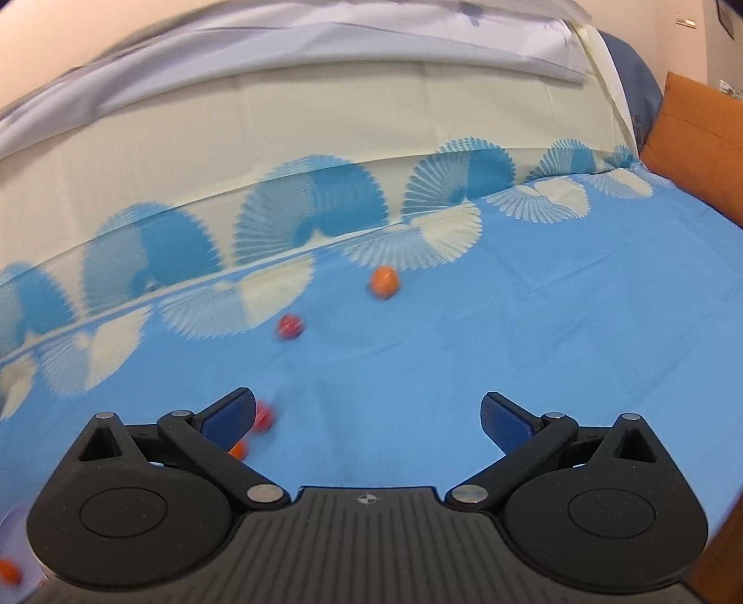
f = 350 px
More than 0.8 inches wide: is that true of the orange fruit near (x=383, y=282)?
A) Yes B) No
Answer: A
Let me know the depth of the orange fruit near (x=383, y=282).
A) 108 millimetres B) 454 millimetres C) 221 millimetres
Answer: B
